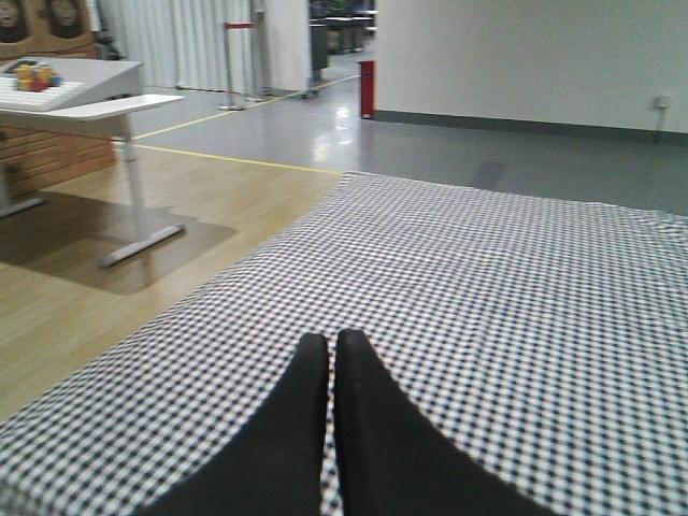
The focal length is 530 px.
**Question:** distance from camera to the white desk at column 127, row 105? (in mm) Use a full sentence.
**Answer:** The z-distance from the camera to the white desk at column 127, row 105 is 2336 mm.

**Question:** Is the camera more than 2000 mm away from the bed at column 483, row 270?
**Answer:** no

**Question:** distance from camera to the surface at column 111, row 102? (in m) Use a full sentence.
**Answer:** From where the picture was taken, the surface at column 111, row 102 is about 2.38 m away.

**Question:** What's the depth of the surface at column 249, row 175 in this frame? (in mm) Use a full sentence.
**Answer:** From the viewpoint of this photo, the surface at column 249, row 175 is 3654 mm away.

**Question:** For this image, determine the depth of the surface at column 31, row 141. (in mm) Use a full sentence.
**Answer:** The depth of the surface at column 31, row 141 is 3319 mm.

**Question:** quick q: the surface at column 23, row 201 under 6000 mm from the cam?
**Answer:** yes

